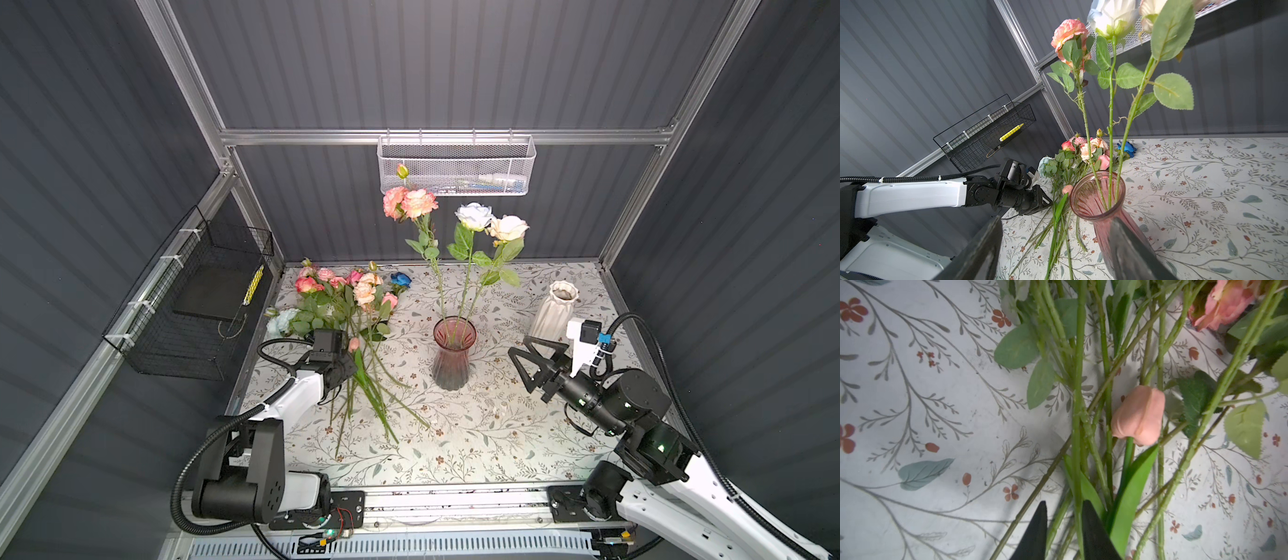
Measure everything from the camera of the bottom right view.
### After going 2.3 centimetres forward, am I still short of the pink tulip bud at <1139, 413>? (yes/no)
yes

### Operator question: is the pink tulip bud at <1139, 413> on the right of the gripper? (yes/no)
yes

